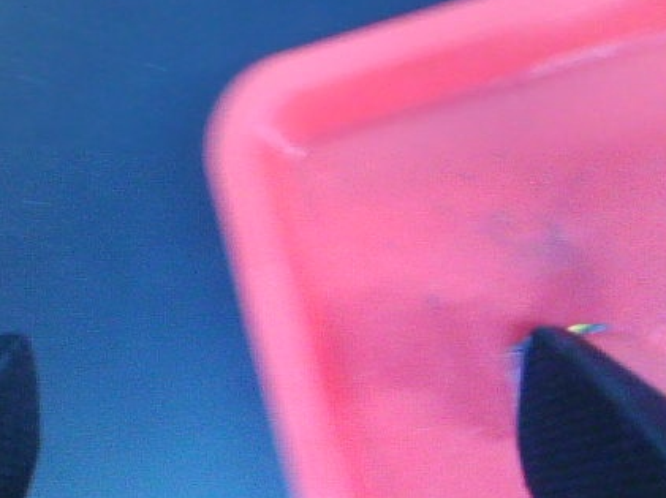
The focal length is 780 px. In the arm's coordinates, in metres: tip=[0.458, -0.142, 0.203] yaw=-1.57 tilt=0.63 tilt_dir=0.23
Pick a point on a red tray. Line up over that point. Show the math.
Red tray: pixel (571, 144)
Spot straight below the gripper: (352, 378)
Offset right in the image ≈ 0.085 m
Offset up in the image ≈ 0.089 m
Image right, in the arm's axes = (cos(yaw), sin(yaw)) = (cos(-1.57), sin(-1.57)) = (0.001, -1.000)
Image up, in the arm's axes = (-sin(yaw), cos(yaw)) = (1.000, 0.001)
Move = offset right × image right + offset up × image up = 0.085 × (0.001, -1.000) + 0.089 × (1.000, 0.001) = (0.089, -0.085) m
New position = tip + move = (0.458, -0.142) + (0.089, -0.085) = (0.547, -0.227) m
Distance to move = √(0.089² + (-0.085)²) = 0.123 m
Lined up already (within 0.02 m)? 0.123 ≥ 0.02, so no
